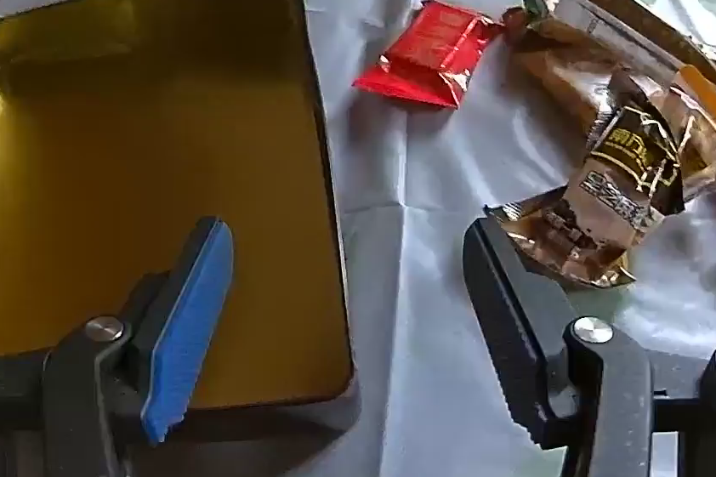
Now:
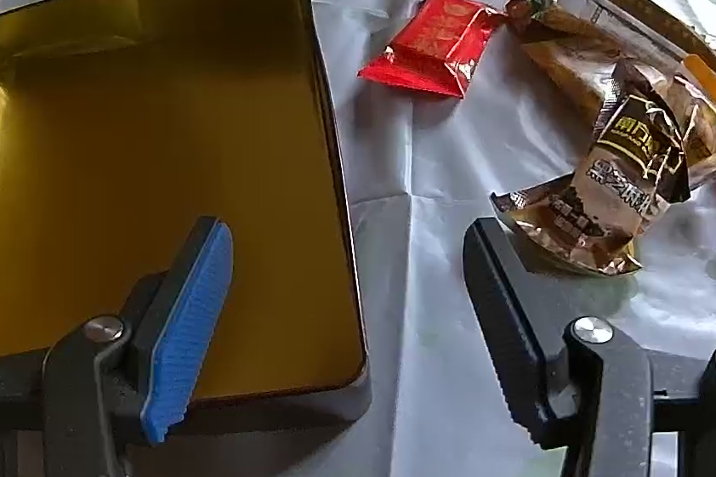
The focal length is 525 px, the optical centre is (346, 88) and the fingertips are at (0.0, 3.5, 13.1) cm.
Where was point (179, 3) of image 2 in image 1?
[175, 11]
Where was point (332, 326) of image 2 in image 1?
[322, 336]
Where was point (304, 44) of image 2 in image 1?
[298, 53]
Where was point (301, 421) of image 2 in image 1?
[289, 431]
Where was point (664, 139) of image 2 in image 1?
[659, 150]
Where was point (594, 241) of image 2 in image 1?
[587, 254]
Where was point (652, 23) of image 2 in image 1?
[649, 33]
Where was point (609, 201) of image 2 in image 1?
[603, 213]
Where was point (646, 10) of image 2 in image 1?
[643, 20]
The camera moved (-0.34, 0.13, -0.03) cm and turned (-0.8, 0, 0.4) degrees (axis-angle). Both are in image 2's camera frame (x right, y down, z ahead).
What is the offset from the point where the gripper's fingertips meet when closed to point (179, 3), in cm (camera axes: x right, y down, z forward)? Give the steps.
Match in image 1: (175, 11)
Lens distortion: small
With the camera's turn undone = (175, 11) rotated by (0.8, 0, -0.4) degrees = (174, 5)
Parallax in x = 174 - 179 = -5 px, too small to triangulate
Depth by eye ~ 35.3 cm
Right of the camera ~ -11.8 cm
Down from the camera ~ -6.0 cm
Offset = (right, down, depth) - fingertips = (-11.8, -6.0, 35.3) - (0.0, 3.5, 13.1) = (-11.8, -9.5, 22.2) cm
Between the fingers? no
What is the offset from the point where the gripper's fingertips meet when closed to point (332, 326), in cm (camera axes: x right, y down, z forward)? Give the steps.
Match in image 1: (322, 336)
Lens distortion: too large to triangulate
Depth by eye ~ 20.4 cm
Right of the camera ~ -0.6 cm
Down from the camera ~ 10.0 cm
Offset = (right, down, depth) - fingertips = (-0.6, 10.0, 20.4) - (0.0, 3.5, 13.1) = (-0.6, 6.5, 7.3) cm
Between the fingers? no
